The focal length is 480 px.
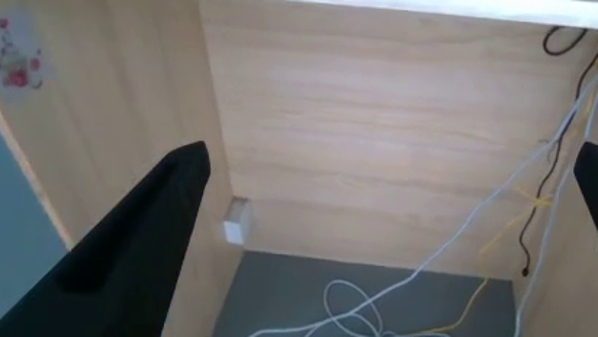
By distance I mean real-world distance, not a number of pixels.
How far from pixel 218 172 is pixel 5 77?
58.1 centimetres

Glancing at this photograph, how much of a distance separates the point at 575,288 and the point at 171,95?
798 millimetres

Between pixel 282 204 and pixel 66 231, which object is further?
pixel 282 204

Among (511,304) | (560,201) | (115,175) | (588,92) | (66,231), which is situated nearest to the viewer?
(66,231)

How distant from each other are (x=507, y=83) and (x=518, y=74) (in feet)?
0.085

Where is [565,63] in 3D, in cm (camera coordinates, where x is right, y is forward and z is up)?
(47.8, 81.4, 19.0)

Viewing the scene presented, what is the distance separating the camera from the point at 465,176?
1.022m

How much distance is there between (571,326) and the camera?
2.722 ft

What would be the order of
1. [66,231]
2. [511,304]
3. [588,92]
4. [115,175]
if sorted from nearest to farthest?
[66,231] → [115,175] → [588,92] → [511,304]

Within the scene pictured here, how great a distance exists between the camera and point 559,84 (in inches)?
33.13

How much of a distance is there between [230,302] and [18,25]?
0.851m

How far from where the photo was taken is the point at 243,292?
124.0 centimetres

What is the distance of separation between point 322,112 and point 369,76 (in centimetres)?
12.8

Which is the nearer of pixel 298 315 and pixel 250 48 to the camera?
pixel 250 48

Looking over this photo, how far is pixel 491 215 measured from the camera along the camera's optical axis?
1071mm

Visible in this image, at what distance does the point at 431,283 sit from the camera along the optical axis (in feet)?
3.952

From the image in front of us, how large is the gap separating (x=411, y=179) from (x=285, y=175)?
0.947ft

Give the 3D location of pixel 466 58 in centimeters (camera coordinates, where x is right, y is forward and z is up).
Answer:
(30.6, 85.1, 20.0)

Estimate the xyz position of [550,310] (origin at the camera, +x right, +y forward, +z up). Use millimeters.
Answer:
(516, 927, -291)

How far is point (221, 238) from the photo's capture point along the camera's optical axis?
115.3cm

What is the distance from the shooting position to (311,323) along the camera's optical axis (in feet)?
3.845

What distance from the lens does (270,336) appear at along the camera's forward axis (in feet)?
3.812

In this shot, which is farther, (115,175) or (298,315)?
(298,315)
